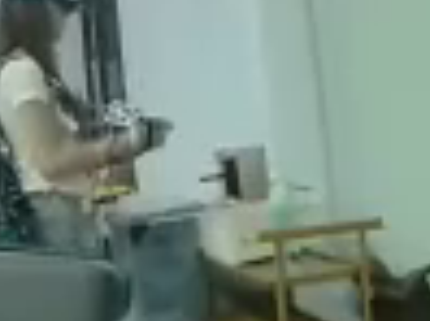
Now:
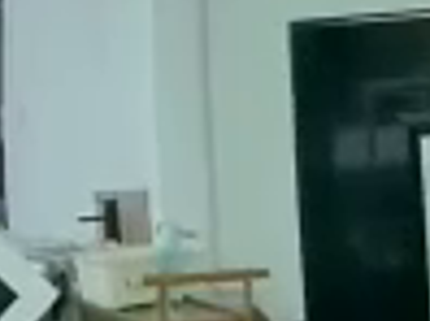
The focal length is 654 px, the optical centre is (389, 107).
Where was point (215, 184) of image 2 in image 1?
[328, 136]
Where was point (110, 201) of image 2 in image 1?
[229, 159]
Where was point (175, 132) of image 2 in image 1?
[285, 87]
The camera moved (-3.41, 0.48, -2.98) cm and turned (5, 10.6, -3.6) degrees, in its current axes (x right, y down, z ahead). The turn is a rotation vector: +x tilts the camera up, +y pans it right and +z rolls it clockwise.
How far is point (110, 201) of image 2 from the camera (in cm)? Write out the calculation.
Match in image 1: (229, 159)
Lens distortion: too large to triangulate
Depth ≈ 224.5 cm
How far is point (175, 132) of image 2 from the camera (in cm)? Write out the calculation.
Match in image 1: (285, 87)
Lens distortion: too large to triangulate
Depth ≈ 221.0 cm
